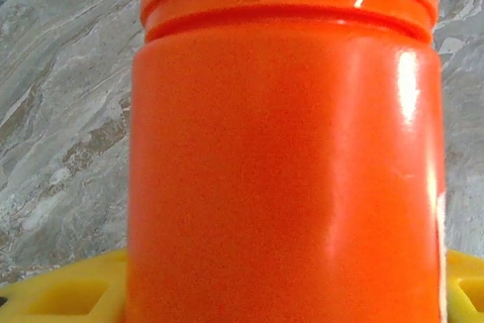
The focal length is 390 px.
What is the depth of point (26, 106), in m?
0.369
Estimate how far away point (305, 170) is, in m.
0.044
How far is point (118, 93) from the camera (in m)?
0.378
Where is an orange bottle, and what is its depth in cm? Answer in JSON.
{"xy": [287, 186], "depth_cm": 4.4}
